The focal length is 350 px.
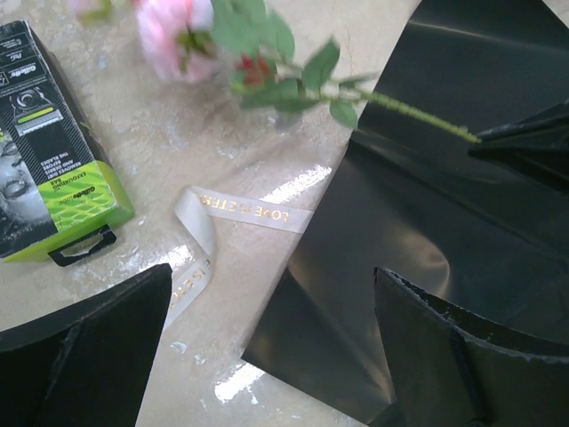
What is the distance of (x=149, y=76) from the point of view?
355 mm

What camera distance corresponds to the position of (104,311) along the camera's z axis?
93mm

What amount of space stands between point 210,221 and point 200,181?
0.144ft

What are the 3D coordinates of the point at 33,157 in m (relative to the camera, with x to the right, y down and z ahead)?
(-0.208, -0.048, 0.278)

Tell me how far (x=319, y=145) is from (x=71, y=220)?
24.3 cm

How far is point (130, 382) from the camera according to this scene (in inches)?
4.26

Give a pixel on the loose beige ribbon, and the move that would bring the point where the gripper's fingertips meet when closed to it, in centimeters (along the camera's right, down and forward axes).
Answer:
[241,209], offset (-4.1, -3.1, 20.3)

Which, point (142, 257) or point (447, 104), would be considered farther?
point (447, 104)

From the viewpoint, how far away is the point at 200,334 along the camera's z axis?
1.084 ft

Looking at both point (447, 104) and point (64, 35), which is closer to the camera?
point (64, 35)

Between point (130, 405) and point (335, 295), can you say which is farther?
point (335, 295)

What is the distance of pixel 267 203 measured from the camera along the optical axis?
35.6cm

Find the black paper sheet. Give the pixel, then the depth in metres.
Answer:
(444, 223), 0.380 metres

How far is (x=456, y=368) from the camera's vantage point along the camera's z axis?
0.077 m

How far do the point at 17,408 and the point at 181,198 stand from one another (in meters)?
0.273

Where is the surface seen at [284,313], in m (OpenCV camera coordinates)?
(-0.006, 0.096, 0.341)

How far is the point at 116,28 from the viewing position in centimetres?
35.6

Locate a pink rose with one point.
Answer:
(173, 30)

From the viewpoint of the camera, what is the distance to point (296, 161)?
0.367m

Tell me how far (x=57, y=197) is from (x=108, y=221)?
0.042 meters
